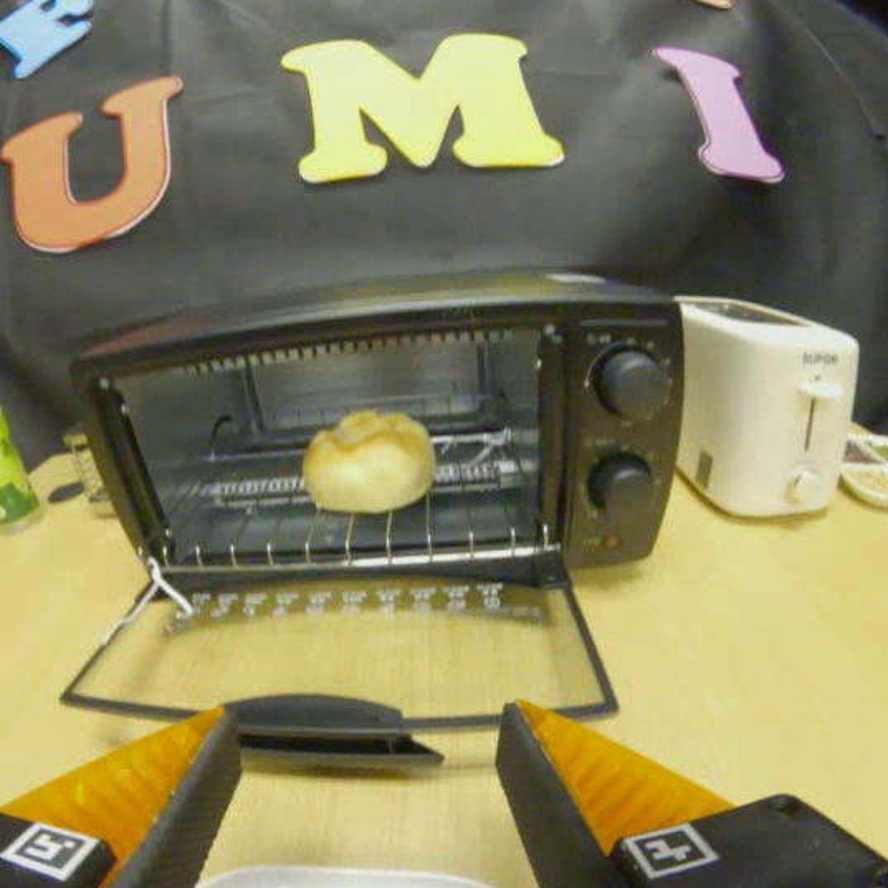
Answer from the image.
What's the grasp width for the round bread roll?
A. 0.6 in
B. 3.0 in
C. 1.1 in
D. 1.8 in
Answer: B.
